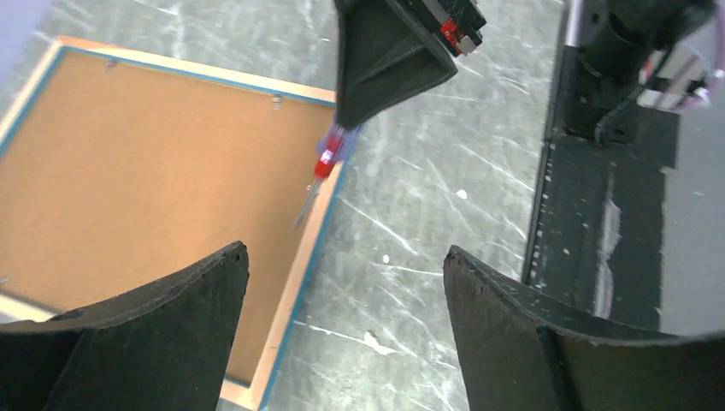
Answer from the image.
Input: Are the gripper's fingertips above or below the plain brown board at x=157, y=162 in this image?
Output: below
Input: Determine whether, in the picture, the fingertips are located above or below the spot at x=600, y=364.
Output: above
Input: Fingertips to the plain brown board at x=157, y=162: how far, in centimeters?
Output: 37.4cm
